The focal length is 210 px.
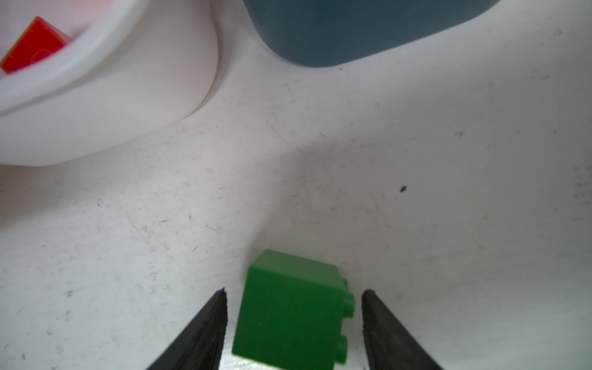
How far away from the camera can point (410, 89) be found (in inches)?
4.49

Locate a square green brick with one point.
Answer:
[288, 314]

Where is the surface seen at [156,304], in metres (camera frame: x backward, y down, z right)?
(-0.114, 0.063, -0.076)

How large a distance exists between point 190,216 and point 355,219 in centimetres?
9.1

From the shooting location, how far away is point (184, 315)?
11.2cm

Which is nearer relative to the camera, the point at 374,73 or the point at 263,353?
the point at 263,353

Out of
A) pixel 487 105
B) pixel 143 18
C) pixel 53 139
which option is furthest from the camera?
pixel 487 105

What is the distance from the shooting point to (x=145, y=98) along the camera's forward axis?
0.086 meters

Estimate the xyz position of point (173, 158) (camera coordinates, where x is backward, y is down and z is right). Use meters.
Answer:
(-0.121, -0.012, -0.071)

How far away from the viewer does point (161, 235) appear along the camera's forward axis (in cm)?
11.7

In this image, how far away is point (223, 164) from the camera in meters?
0.118

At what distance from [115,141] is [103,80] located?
59 millimetres

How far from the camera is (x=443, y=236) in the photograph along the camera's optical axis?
105mm

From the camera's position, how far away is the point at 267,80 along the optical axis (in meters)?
0.121

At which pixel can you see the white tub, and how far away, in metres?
(96,96), 0.071 metres

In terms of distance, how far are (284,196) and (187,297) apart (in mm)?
73

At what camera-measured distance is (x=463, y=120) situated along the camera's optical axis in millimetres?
110

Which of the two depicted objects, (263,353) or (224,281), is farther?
(224,281)

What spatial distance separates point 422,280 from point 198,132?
142 mm

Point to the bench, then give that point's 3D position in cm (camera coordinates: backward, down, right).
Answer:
(416,192), at (-10.8, 0.5, 6.3)
